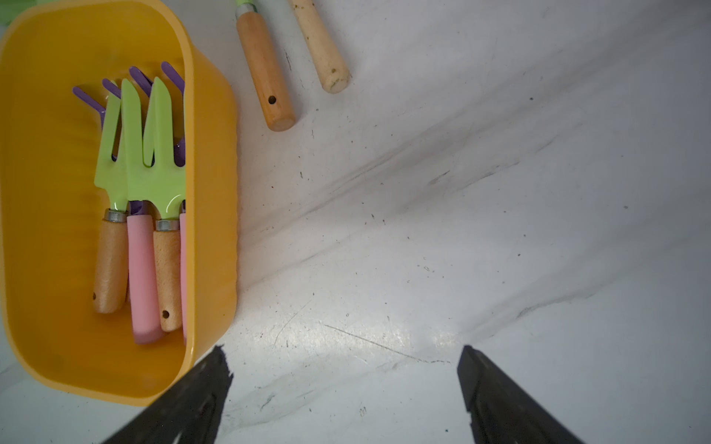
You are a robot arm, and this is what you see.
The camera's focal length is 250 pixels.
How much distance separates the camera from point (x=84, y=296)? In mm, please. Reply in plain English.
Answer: Relative to the camera, point (x=84, y=296) sits at a depth of 215 mm.
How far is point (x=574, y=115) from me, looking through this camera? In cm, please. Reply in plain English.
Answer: Measured from the camera, point (x=574, y=115) is 16.8 cm away.
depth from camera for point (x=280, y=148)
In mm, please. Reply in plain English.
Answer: The range from the camera to point (x=280, y=148) is 205 mm.
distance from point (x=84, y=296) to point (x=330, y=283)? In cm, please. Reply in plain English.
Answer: A string stretched from point (x=84, y=296) to point (x=330, y=283) would measure 21.5 cm.
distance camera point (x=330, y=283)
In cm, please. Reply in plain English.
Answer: In camera coordinates, point (x=330, y=283) has a depth of 20.3 cm.
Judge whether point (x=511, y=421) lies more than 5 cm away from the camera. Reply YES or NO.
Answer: YES.
